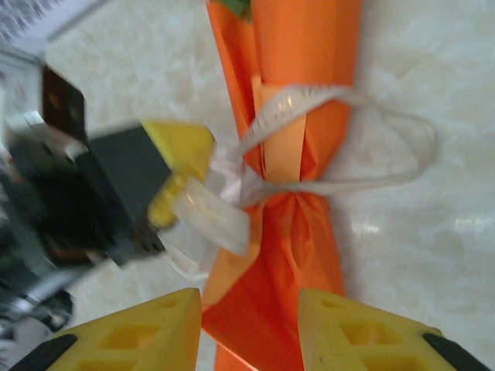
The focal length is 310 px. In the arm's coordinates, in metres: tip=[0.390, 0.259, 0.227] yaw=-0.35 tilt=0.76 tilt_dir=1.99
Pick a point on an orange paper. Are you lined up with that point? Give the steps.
Orange paper: pixel (299, 42)
Going straight down, the gripper lands at: (377, 240)
Gap right in the picture ≈ -0.038 m
Gap up in the picture ≈ 0.160 m
Picture right, in the arm's axes = (cos(yaw), sin(yaw)) = (cos(-0.35), sin(-0.35)) = (0.939, -0.343)
Picture up, in the arm's axes = (-sin(yaw), cos(yaw)) = (0.343, 0.939)
Move = gap right × picture right + gap up × picture up = -0.038 × (0.939, -0.343) + 0.160 × (0.343, 0.939) = (0.019, 0.163) m
Target = tip + move = (0.390, 0.259) + (0.019, 0.163) = (0.409, 0.422) m
Distance to move = √(0.019² + 0.163²) = 0.164 m
Lined up (within 0.02 m)? 0.164 ≥ 0.02, so no
